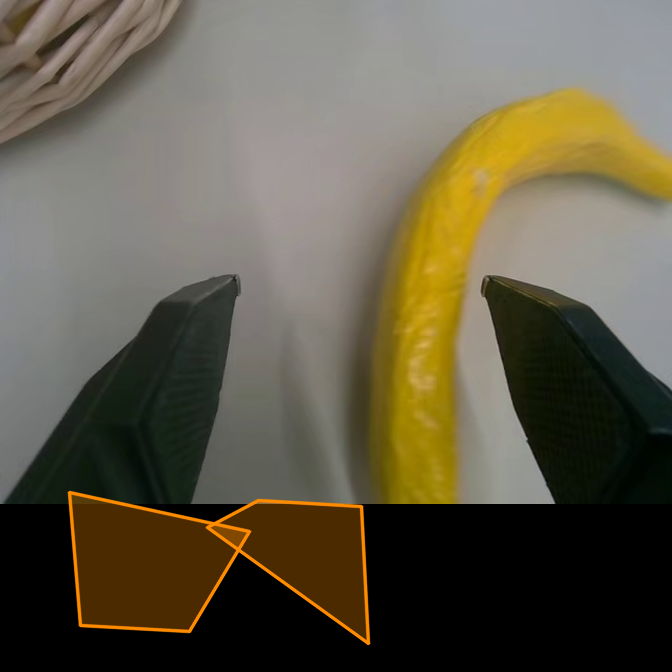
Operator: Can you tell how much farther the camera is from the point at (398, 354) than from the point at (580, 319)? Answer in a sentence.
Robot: The additional distance from the camera to the point at (398, 354), beyond the point at (580, 319), is 2.9 centimetres.
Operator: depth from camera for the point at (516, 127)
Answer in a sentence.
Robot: From where the picture was taken, the point at (516, 127) is about 11.8 centimetres away.
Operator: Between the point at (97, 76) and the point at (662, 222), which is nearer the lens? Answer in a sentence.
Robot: Comparing the point at (662, 222) with the point at (97, 76), the nearer to the camera is the point at (97, 76).
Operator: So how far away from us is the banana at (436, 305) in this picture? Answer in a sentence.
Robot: In this image, the depth of the banana at (436, 305) is roughly 10.1 centimetres.
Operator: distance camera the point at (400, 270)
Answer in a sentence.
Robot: The distance from the camera to the point at (400, 270) is 10.6 centimetres.
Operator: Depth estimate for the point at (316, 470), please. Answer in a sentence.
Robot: The z-distance from the camera to the point at (316, 470) is 11.3 centimetres.
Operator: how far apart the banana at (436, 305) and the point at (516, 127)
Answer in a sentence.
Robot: Between the banana at (436, 305) and the point at (516, 127), the distance is 5.8 centimetres.
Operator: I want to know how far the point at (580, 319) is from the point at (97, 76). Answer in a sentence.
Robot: Between the point at (580, 319) and the point at (97, 76), the distance is 13.5 centimetres.
